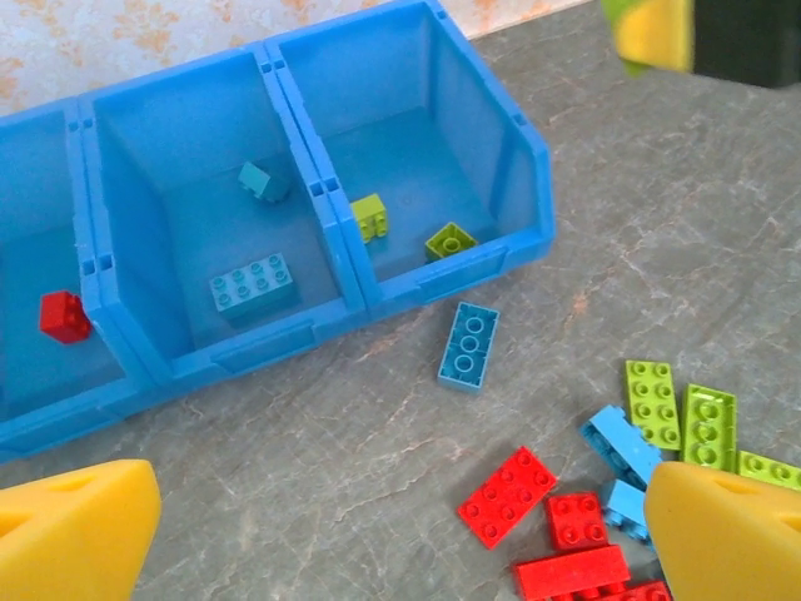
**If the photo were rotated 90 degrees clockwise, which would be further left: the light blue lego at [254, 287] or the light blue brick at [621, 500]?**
The light blue brick

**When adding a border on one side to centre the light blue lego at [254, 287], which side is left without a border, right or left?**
Right

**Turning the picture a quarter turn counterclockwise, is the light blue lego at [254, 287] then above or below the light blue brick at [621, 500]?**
Below

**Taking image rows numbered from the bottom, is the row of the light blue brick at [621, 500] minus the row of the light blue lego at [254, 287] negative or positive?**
Negative

